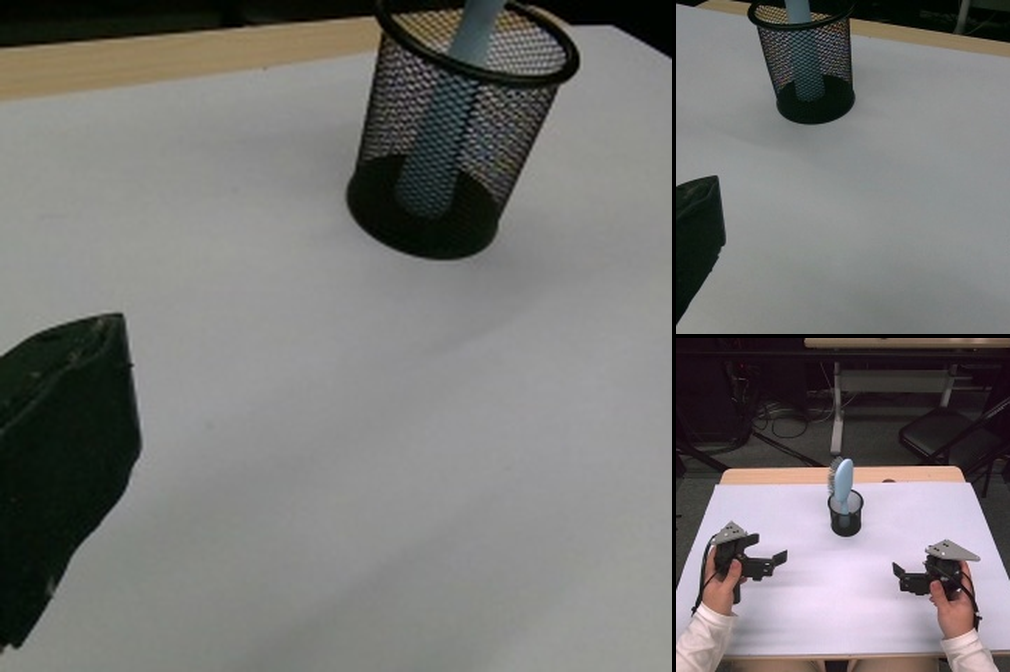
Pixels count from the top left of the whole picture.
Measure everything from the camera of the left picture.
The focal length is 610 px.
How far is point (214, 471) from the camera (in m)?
0.206
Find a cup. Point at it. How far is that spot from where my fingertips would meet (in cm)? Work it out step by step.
Where the fingertips would meet: at (446, 346), depth ~ 11.2 cm
Cup: at (514, 127), depth ~ 25.5 cm
Ahead = object depth - fingertip depth = 25.5 - 11.2 = 14.3 cm
Right of the fingertips ~ 4.1 cm
Down from the fingertips ~ -9.0 cm
Total distance = sqrt(ahead**2 + right**2 + down**2) = sqrt(14.3**2 + 4.1**2 + (-9.0)**2) = 17.4 cm
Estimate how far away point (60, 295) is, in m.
0.241
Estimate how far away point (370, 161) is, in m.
0.285
